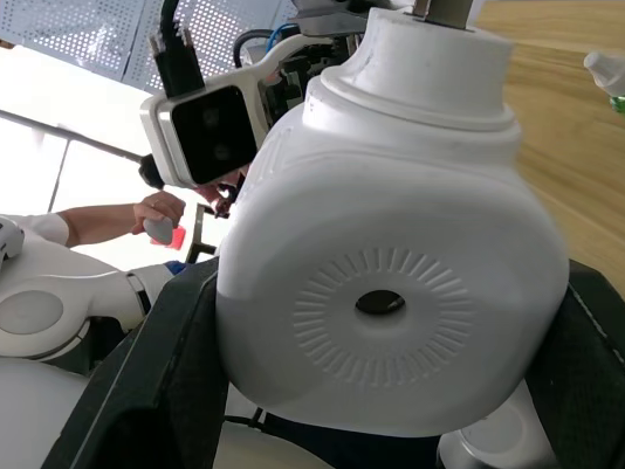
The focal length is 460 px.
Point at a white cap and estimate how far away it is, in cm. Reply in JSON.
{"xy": [618, 75], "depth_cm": 33.6}
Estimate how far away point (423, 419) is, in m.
0.088
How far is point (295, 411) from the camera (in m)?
0.086
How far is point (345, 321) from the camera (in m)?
0.078
